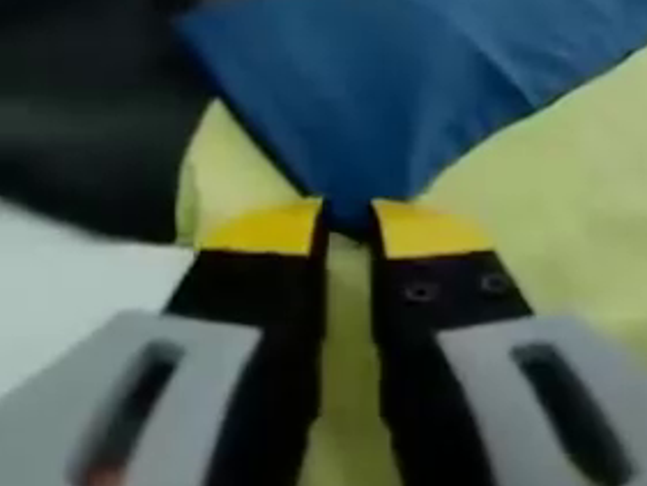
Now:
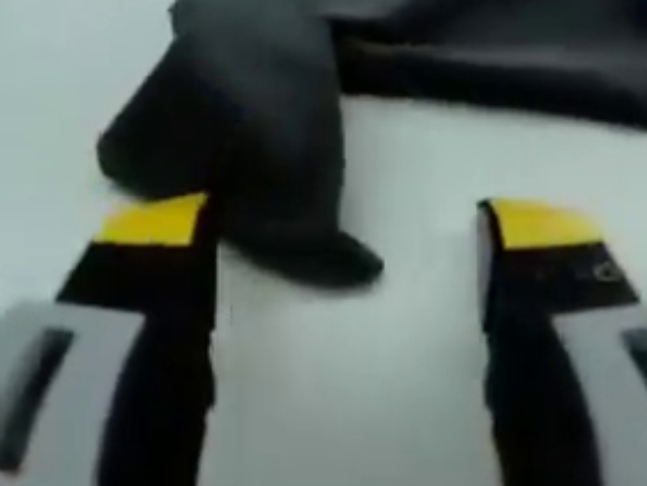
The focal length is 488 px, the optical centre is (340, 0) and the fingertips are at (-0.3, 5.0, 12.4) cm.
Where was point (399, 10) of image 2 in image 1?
out of view
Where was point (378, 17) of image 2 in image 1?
out of view
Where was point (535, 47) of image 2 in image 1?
[12, 101]
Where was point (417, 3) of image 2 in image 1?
out of view
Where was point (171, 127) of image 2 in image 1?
out of view
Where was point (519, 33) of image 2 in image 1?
[1, 77]
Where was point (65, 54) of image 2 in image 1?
out of view
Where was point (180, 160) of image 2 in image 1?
out of view
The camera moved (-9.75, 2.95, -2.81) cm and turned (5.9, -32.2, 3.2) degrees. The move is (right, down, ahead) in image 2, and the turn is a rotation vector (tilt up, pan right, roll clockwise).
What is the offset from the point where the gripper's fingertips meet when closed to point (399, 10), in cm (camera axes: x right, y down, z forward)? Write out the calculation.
Match in image 1: out of view, so can't triangulate
Depth by eye: about 18.7 cm
Right of the camera = (x - centre x) * depth / focal length = (399 - 340) * 18.7 / 488 = 2.3 cm
Down from the camera = (y - centre y) * depth / focal length = (10 - 0) * 18.7 / 488 = 0.4 cm
Offset = (right, down, depth) - fingertips = (2.3, 0.4, 18.7) - (-0.3, 5.0, 12.4) = (2.6, -4.6, 6.3) cm
If I closed now, would that point be between the fingertips? no
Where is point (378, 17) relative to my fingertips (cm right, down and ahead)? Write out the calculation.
Match in image 1: out of view, so can't triangulate
Depth by eye: about 18.3 cm
Right of the camera = (x - centre x) * depth / focal length = (378 - 340) * 18.3 / 488 = 1.4 cm
Down from the camera = (y - centre y) * depth / focal length = (17 - 0) * 18.3 / 488 = 0.6 cm
Offset = (right, down, depth) - fingertips = (1.4, 0.6, 18.3) - (-0.3, 5.0, 12.4) = (1.7, -4.4, 5.9) cm
If I closed now, would that point be between the fingertips? no
